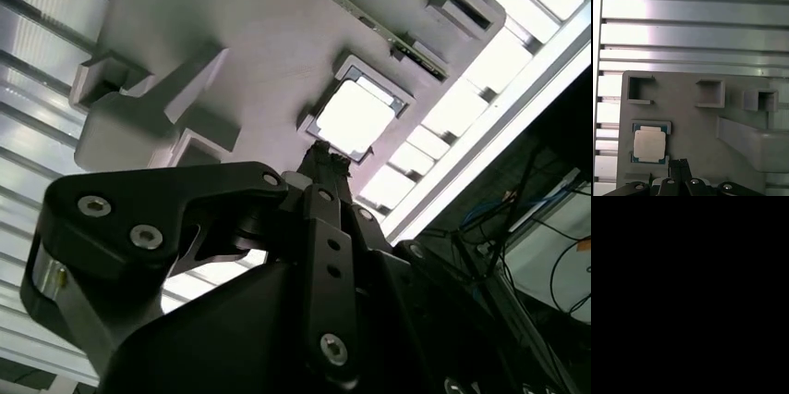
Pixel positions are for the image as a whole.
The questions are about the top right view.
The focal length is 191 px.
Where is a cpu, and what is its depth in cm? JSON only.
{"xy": [650, 145], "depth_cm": 26.3}
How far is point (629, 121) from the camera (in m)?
0.278
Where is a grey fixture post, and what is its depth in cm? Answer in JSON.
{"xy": [754, 144], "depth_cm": 14.3}
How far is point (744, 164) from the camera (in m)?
0.278
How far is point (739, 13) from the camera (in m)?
0.289
